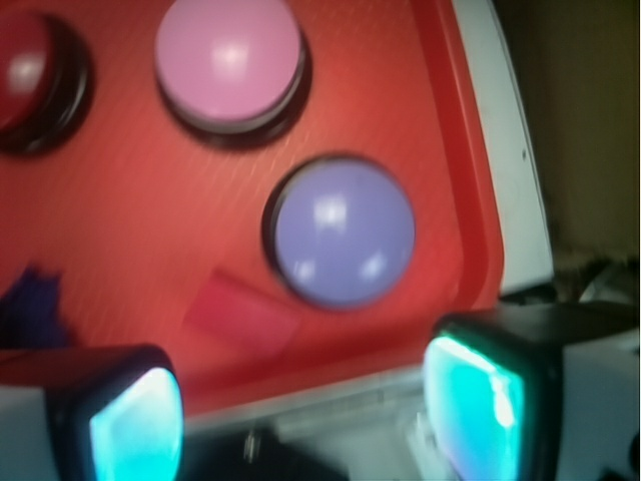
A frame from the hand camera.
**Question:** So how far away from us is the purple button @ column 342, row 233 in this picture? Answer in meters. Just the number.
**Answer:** 0.160

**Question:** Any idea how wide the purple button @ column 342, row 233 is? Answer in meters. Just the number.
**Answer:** 0.074

